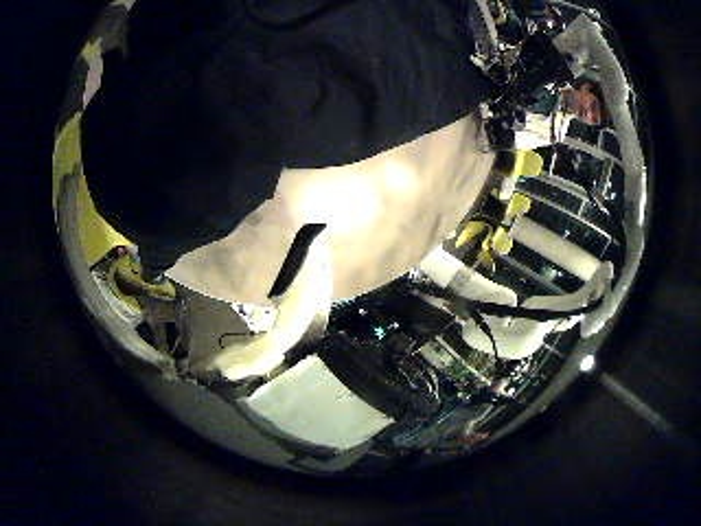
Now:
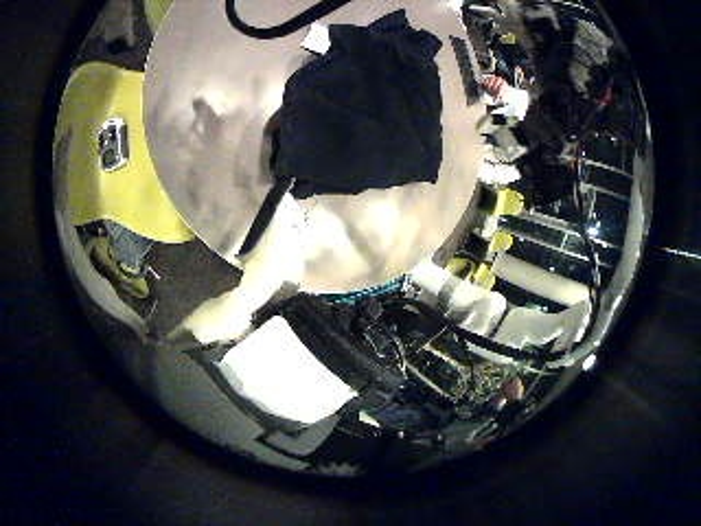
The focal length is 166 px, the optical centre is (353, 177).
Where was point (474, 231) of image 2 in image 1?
[492, 192]
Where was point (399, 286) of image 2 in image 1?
[405, 274]
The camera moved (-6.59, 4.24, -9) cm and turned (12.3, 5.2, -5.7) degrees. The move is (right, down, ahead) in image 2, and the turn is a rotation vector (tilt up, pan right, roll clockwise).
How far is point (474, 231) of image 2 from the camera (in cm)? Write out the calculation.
Same point in image 1: (492, 192)
Lens distortion: too large to triangulate
Depth ≈ 264.1 cm
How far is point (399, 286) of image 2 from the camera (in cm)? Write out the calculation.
Same point in image 1: (405, 274)
Lens distortion: too large to triangulate
Depth ≈ 47.9 cm
